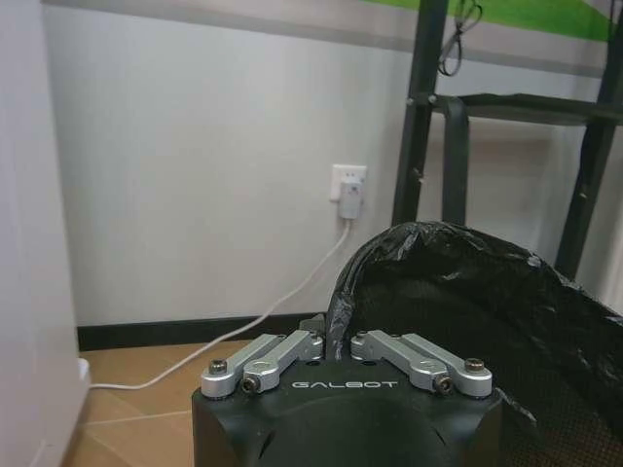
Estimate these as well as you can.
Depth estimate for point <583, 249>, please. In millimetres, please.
1065 millimetres
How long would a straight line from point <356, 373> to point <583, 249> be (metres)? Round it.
1.17 metres
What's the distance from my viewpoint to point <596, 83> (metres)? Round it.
1.01 metres
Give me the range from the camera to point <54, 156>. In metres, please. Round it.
0.51 metres
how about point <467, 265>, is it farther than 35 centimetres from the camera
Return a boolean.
False
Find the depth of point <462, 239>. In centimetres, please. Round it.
27 centimetres
